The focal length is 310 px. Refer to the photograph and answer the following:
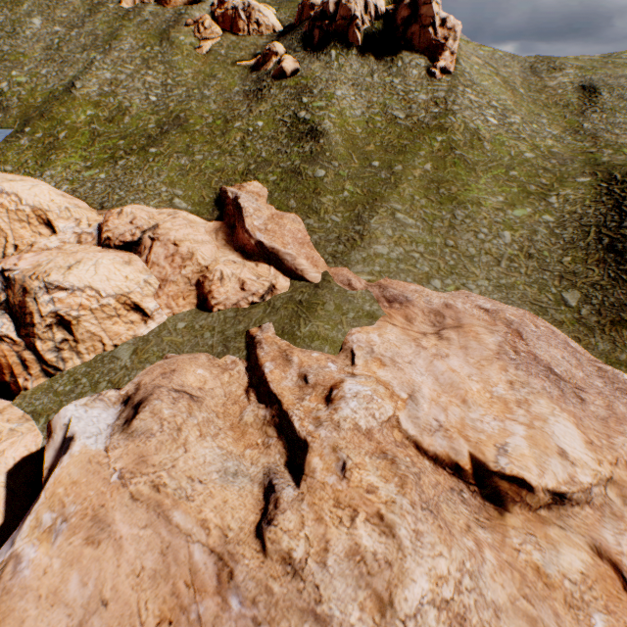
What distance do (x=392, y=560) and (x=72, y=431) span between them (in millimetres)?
16185

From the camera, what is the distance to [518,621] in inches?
483

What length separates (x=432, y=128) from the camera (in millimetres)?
38781

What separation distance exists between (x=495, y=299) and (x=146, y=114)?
177 feet

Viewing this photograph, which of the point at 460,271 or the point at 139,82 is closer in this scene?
the point at 460,271

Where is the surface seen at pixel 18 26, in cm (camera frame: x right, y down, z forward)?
(-5326, -5167, 5653)

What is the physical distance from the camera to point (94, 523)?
1323cm

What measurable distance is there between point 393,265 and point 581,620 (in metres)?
22.5

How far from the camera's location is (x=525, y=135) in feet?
131

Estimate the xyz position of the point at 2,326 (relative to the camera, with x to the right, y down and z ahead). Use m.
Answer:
(-23.55, 1.00, 23.73)

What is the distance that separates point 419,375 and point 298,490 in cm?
1021

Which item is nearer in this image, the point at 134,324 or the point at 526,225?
the point at 134,324

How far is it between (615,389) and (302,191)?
31.1m

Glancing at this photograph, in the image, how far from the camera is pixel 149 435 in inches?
615

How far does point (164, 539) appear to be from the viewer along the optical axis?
512 inches

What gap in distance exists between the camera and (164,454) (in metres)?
15.1

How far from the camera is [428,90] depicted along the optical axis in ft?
142

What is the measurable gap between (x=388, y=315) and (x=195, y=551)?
18451 mm

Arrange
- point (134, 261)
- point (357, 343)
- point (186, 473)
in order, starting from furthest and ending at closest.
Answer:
point (134, 261)
point (357, 343)
point (186, 473)

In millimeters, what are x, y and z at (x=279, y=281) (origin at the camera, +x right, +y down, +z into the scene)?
(-2953, -2782, 27391)

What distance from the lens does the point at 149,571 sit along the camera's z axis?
12586 mm

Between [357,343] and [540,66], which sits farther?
[540,66]

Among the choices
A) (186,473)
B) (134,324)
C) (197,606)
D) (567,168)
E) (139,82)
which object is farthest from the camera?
(139,82)
